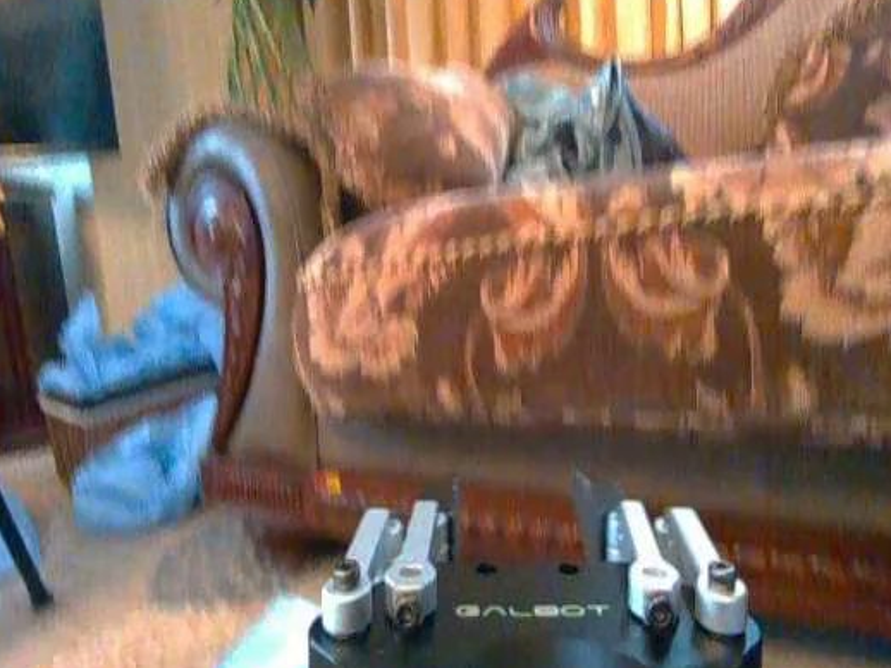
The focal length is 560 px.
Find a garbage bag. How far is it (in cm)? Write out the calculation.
Location: (138, 482)
Edge pixels: (133, 426), (168, 520)
Span in pixels = √((168 - 133)² + (520 - 426)²) = 100 px
Actual span ≈ 22.2 cm
Depth = focal length · actual span / span in pixels = 560 · 22.2 / 100 = 124.3 cm
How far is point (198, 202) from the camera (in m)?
0.95
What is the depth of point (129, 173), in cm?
223.0
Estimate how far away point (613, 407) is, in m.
0.63
